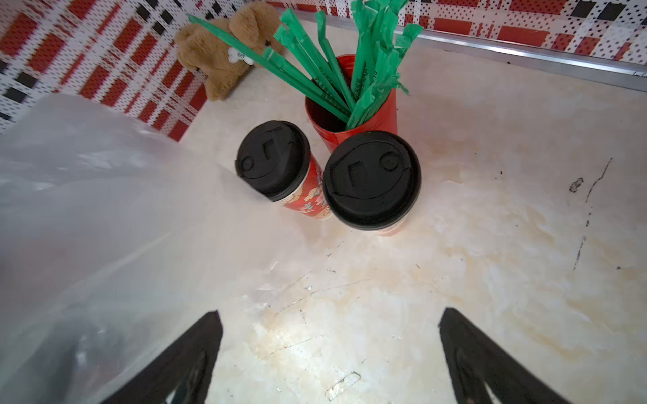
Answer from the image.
wrist cam: the red straw holder near (383, 120) above or below the jaws' center line, how far
Use mm. A rough figure will do.
up by 47 mm
How far is the red straw holder near (383, 120) from where the picture was taken, in mm? A rough figure will do.
about 259 mm
Which way is the red straw holder near (383, 120), left or right of the gripper jaws?
right
